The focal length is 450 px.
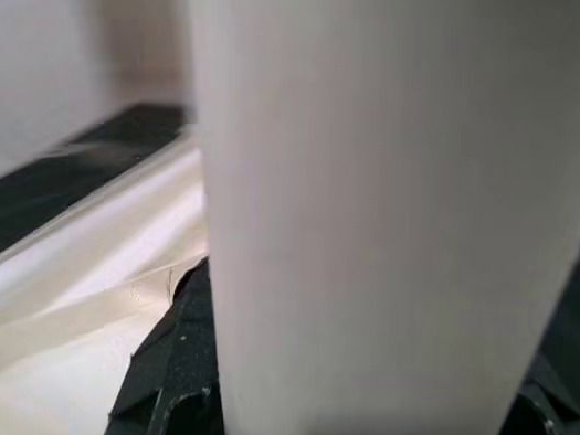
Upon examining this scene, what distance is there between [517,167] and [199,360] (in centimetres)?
4.7

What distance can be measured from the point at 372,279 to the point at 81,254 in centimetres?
47.6

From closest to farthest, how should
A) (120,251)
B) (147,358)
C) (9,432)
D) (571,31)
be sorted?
1. (571,31)
2. (147,358)
3. (9,432)
4. (120,251)

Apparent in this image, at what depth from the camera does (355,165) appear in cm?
4.7

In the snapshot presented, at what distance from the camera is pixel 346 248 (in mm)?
51

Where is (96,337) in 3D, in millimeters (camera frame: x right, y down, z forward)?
(-164, 102, 380)

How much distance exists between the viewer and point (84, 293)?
1.393 feet

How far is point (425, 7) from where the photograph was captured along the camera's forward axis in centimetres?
4.0

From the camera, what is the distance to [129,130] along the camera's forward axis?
801mm

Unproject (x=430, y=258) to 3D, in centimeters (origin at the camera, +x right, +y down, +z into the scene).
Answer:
(1.6, 0.5, 5.0)

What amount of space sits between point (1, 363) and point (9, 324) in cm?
4.4

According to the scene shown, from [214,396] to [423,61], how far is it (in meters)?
0.047

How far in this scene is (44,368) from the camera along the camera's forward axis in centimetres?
35.4

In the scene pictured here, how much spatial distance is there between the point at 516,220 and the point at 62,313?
1.417ft

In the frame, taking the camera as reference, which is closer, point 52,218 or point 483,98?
point 483,98

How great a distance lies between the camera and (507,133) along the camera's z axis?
4.4 centimetres

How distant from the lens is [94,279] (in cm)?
43.8

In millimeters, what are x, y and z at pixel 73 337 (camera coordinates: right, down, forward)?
(-184, 102, 380)

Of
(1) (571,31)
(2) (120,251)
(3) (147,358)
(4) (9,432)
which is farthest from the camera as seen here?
(2) (120,251)

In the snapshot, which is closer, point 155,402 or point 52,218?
point 155,402

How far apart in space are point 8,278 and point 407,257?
19.25 inches

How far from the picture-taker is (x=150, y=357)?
0.065m

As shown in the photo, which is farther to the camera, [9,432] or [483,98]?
[9,432]
